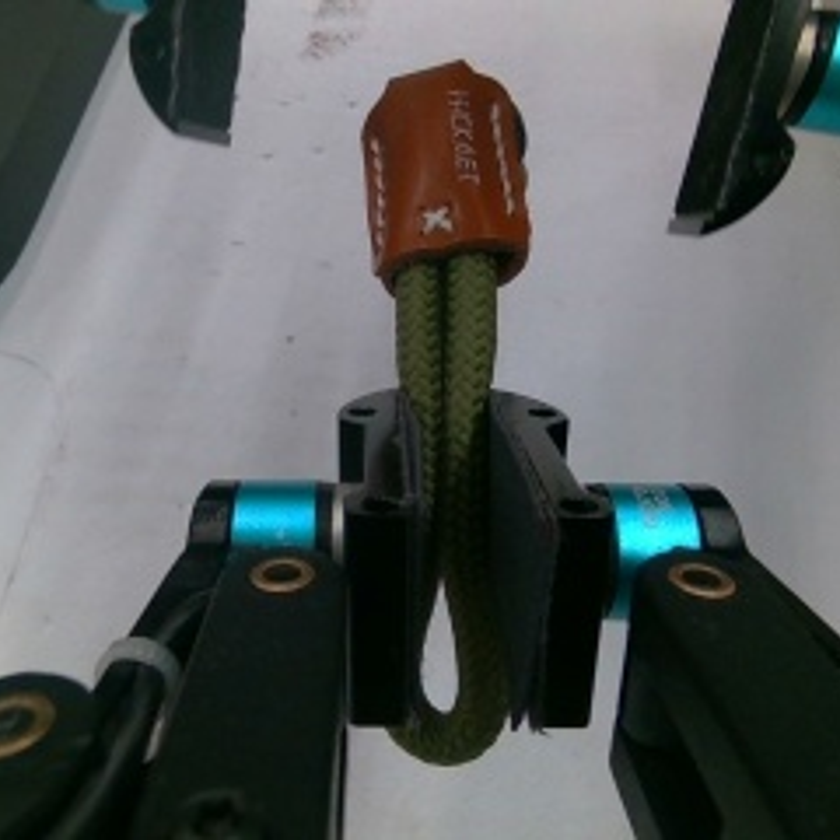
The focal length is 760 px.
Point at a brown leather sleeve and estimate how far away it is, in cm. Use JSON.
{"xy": [439, 134], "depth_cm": 9.5}
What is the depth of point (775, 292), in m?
0.265
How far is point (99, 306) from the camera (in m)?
0.257
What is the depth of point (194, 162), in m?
0.286
